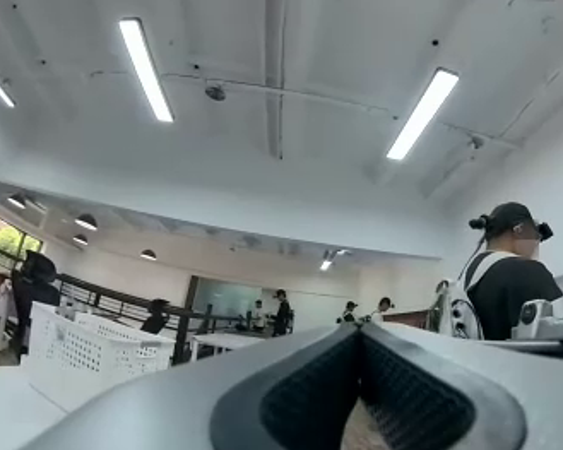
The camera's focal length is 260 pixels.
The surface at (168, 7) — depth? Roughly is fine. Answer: approximately 2.23 m
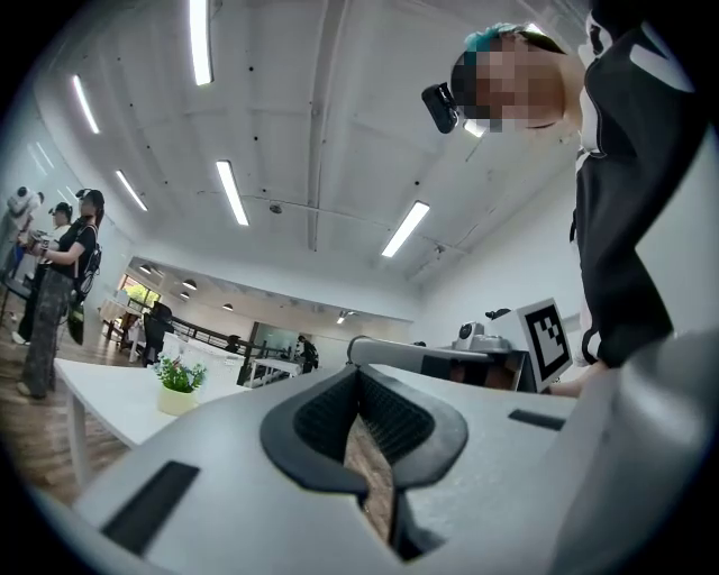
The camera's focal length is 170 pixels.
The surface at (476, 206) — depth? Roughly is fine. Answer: approximately 2.21 m
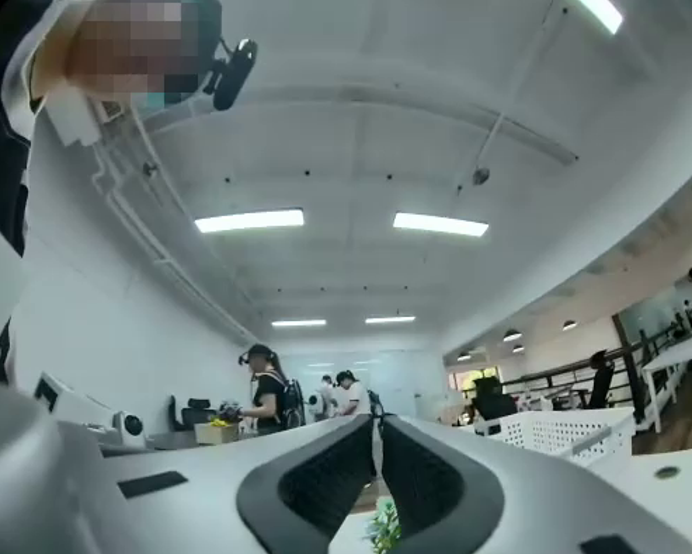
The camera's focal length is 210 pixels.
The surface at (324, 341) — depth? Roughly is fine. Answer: approximately 5.59 m
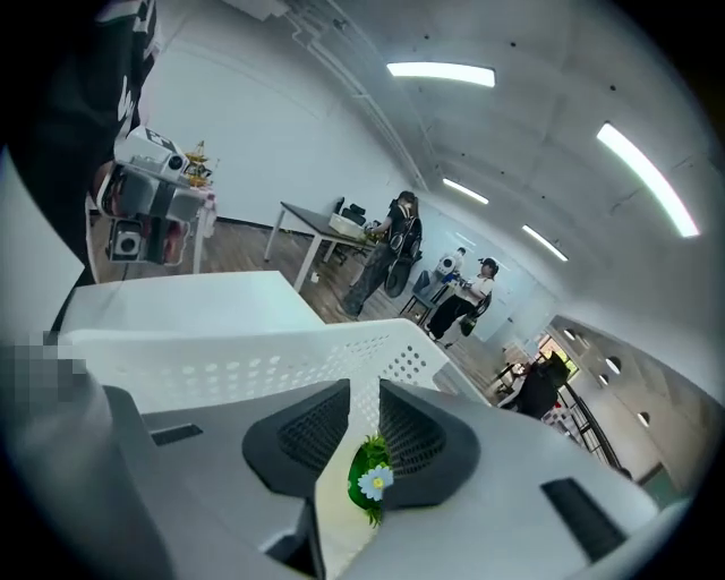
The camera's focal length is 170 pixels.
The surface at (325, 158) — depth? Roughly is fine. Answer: approximately 2.62 m
